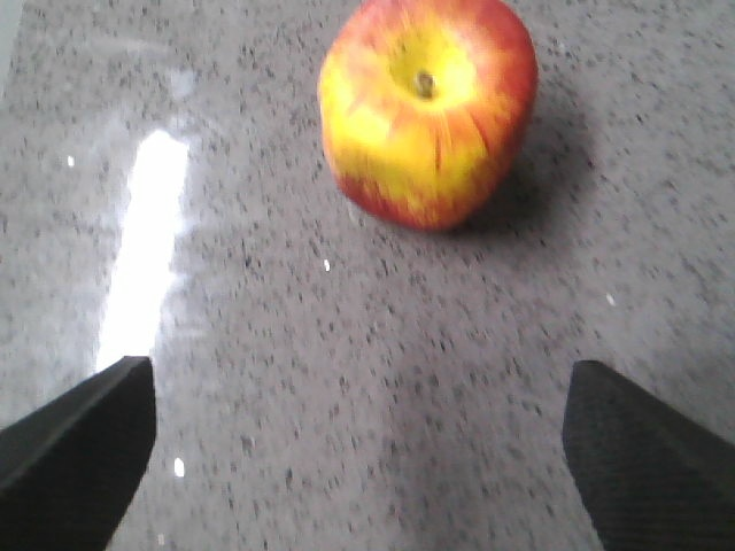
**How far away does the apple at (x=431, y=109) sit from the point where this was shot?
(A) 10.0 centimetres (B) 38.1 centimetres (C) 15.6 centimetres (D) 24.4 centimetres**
C

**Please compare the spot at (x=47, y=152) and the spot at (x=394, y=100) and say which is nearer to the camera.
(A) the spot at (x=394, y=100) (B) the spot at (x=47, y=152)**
A

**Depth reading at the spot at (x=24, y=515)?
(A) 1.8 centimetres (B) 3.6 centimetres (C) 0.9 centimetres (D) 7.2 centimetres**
D

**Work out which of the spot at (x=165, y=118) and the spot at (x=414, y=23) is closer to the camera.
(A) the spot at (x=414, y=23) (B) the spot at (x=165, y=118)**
A

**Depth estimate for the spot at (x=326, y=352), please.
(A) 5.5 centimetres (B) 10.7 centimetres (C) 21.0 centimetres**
C

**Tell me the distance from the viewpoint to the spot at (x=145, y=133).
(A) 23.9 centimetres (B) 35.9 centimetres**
A

